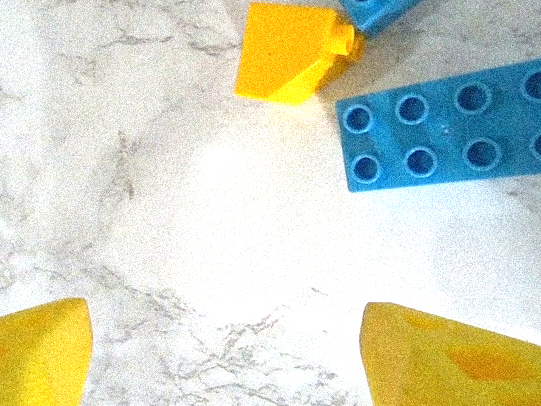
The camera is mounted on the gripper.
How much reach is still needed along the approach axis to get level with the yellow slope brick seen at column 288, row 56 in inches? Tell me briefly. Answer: Roughly 2.7 inches ahead of the tips.
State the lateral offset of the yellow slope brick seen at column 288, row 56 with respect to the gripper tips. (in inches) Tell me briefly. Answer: Roughly 0.8 inches right.
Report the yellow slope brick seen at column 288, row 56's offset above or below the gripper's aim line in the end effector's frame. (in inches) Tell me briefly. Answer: Estimate: 1.7 inches up.
